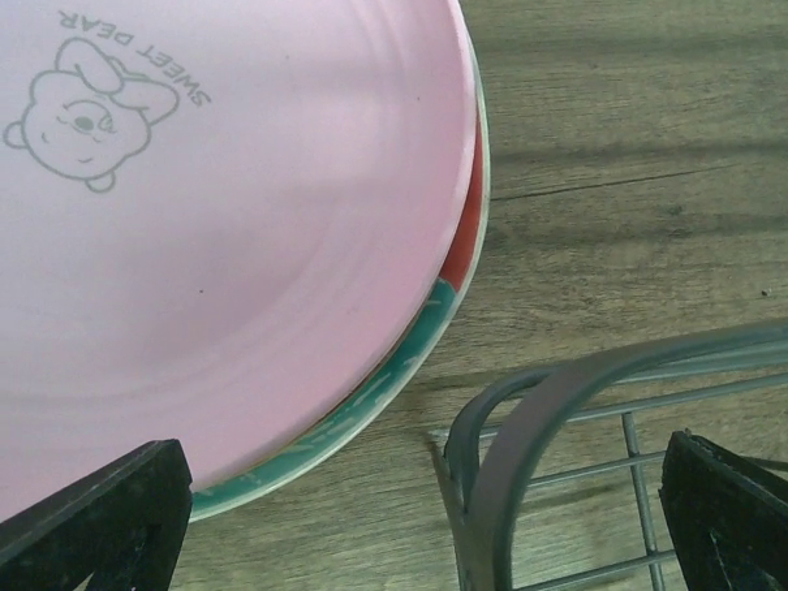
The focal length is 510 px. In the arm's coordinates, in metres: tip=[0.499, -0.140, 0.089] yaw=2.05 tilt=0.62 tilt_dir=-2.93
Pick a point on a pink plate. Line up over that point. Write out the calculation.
Pink plate: pixel (236, 151)
Where the gripper would land: (382, 425)
Error right in the image ≈ -0.045 m
Error up in the image ≈ 0.078 m
Image right, in the arm's axes = (cos(yaw), sin(yaw)) = (cos(2.05), sin(2.05)) = (-0.461, 0.887)
Image up, in the arm's axes = (-sin(yaw), cos(yaw)) = (-0.887, -0.461)
Move = error right × image right + error up × image up = -0.045 × (-0.461, 0.887) + 0.078 × (-0.887, -0.461) = (-0.048, -0.076) m
Target = tip + move = (0.499, -0.140) + (-0.048, -0.076) = (0.451, -0.216) m
Length of the move = √((-0.048)² + (-0.076)²) = 0.090 m
Lined up already (within 0.02 m)? 0.090 ≥ 0.02, so no
